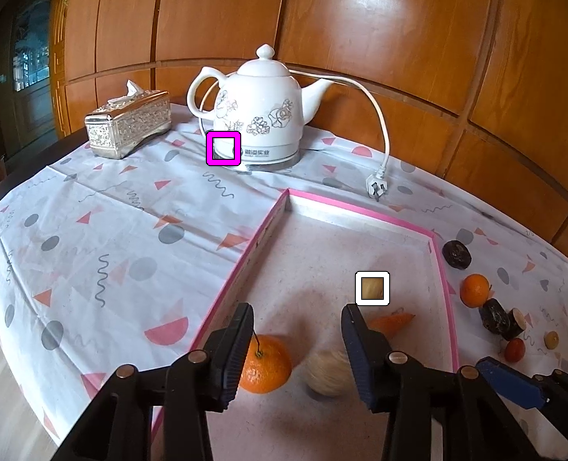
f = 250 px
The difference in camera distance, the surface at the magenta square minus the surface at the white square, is 166 mm.
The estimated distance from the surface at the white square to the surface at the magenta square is 302 mm.
